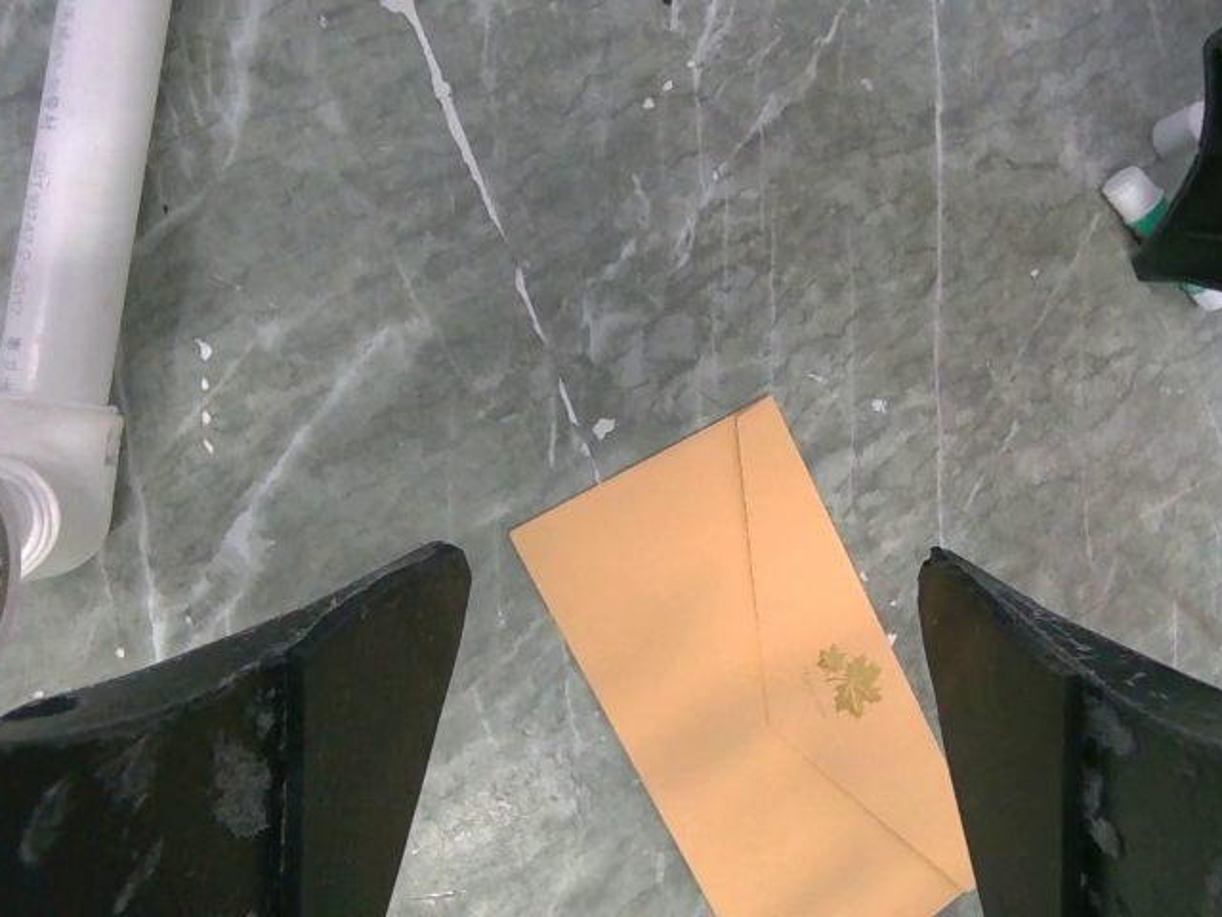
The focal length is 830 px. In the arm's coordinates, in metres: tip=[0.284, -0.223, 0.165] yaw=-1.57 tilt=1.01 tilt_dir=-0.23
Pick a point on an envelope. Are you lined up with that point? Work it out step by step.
Envelope: at (688, 562)
Spot straight below the gripper: (562, 543)
Gap right in the picture ≈ 0.046 m
Gap up in the picture ≈ -0.007 m
Picture right, in the arm's axes = (cos(yaw), sin(yaw)) = (cos(-1.57), sin(-1.57)) = (0.001, -1.000)
Picture up, in the arm's axes = (-sin(yaw), cos(yaw)) = (1.000, 0.001)
Move = gap right × picture right + gap up × picture up = 0.046 × (0.001, -1.000) + (-0.007) × (1.000, 0.001) = (-0.007, -0.046) m
New position = tip + move = (0.284, -0.223) + (-0.007, -0.046) = (0.277, -0.269) m
Length of the move = √((-0.007)² + (-0.046)²) = 0.047 m
Lined up (within 0.02 m)? 0.047 ≥ 0.02, so no
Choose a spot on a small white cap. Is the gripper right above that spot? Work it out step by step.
Small white cap: at (1133, 191)
Spot straight below the gripper: (562, 543)
Gap right in the picture ≈ 0.249 m
Gap up in the picture ≈ 0.159 m
Picture right, in the arm's axes = (cos(yaw), sin(yaw)) = (cos(-1.57), sin(-1.57)) = (0.001, -1.000)
Picture up, in the arm's axes = (-sin(yaw), cos(yaw)) = (1.000, 0.001)
Move = gap right × picture right + gap up × picture up = 0.249 × (0.001, -1.000) + 0.159 × (1.000, 0.001) = (0.159, -0.249) m
New position = tip + move = (0.284, -0.223) + (0.159, -0.249) = (0.443, -0.472) m
Length of the move = √(0.159² + (-0.249)²) = 0.295 m
Lined up (within 0.02 m)? 0.295 ≥ 0.02, so no
